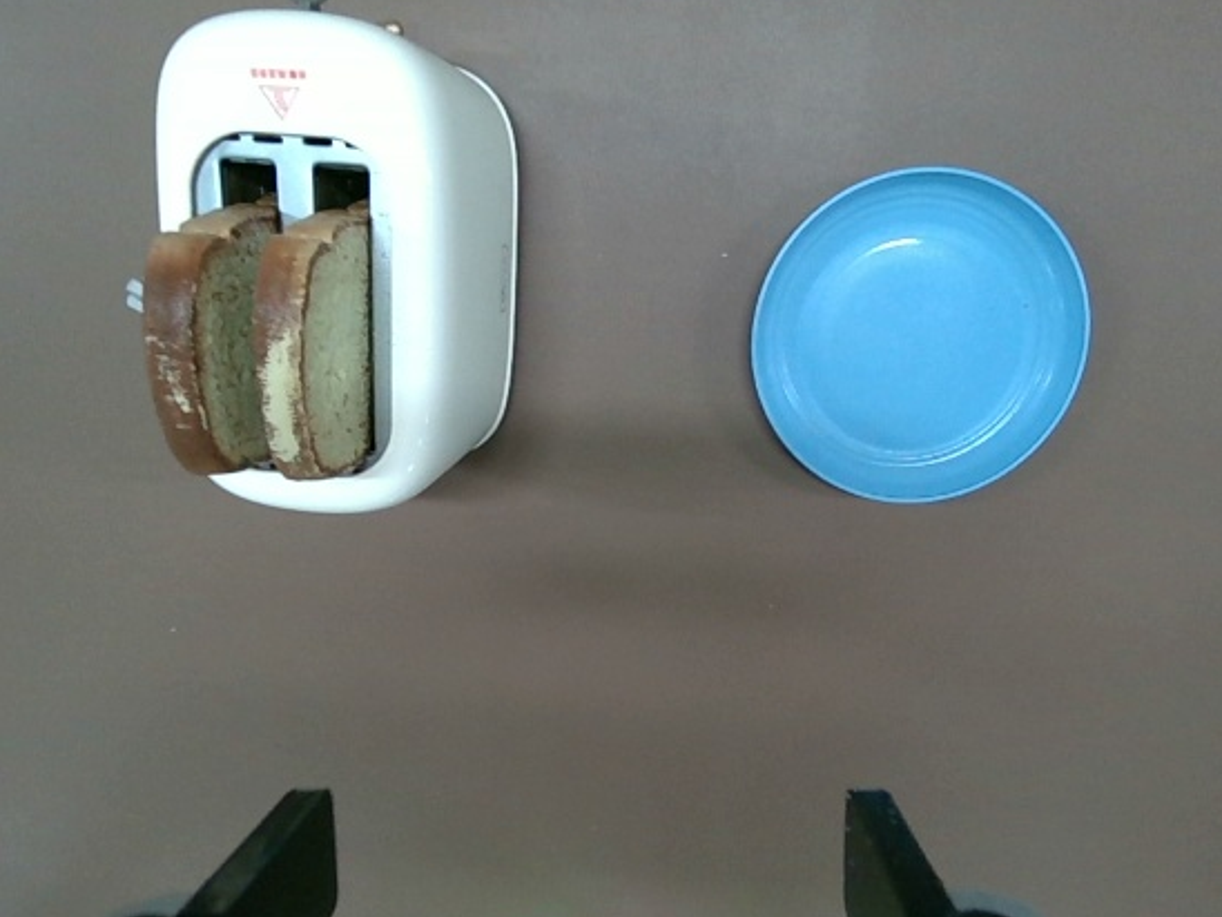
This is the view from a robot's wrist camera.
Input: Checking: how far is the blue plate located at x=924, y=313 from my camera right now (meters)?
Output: The z-distance from the camera to the blue plate located at x=924, y=313 is 0.524m.
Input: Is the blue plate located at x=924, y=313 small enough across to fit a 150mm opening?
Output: No.
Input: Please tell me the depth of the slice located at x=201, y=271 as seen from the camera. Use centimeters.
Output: The slice located at x=201, y=271 lies at roughly 32.3cm from the camera.
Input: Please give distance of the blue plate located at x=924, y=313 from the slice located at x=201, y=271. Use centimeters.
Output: distance from the blue plate located at x=924, y=313 to the slice located at x=201, y=271 is roughly 39.3cm
